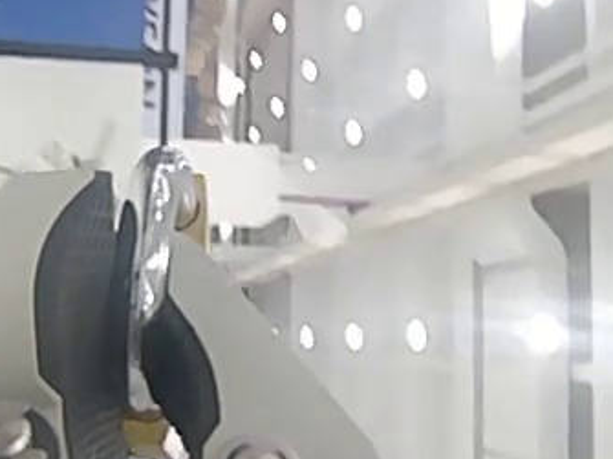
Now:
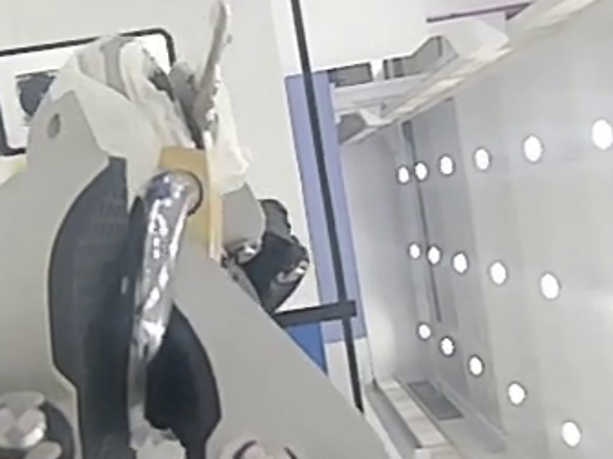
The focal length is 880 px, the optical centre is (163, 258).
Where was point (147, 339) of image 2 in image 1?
moved
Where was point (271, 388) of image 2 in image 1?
moved
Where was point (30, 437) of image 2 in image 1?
moved
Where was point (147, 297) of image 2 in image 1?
moved
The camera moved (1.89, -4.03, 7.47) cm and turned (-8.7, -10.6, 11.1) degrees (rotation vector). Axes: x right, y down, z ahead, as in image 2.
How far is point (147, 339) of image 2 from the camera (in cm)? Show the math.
In image 1: it moved, so can't triangulate
Depth by eye ≈ 11.5 cm
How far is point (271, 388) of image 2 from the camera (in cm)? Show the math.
In image 1: it moved, so can't triangulate
Depth by eye ≈ 10.6 cm
